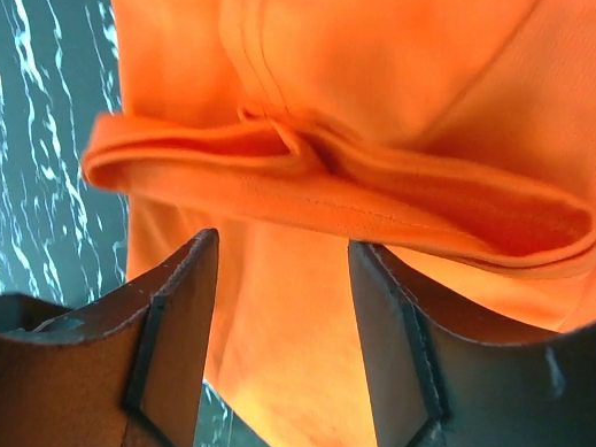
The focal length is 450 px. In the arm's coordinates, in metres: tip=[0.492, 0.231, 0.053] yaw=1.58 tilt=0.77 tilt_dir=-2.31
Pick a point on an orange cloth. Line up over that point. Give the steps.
Orange cloth: at (413, 76)
Spot straight below the gripper: (291, 233)
Offset right in the picture ≈ 0.031 m
Offset up in the picture ≈ 0.053 m
Picture right, in the arm's axes = (cos(yaw), sin(yaw)) = (cos(1.58), sin(1.58)) = (-0.009, 1.000)
Picture up, in the arm's axes = (-sin(yaw), cos(yaw)) = (-1.000, -0.009)
Move = offset right × picture right + offset up × picture up = 0.031 × (-0.009, 1.000) + 0.053 × (-1.000, -0.009) = (-0.053, 0.031) m
Goal = tip + move = (0.492, 0.231) + (-0.053, 0.031) = (0.439, 0.262) m
Distance to move = √((-0.053)² + 0.031²) = 0.061 m
Lined up to begin with (within 0.02 m)? 0.061 ≥ 0.02, so no
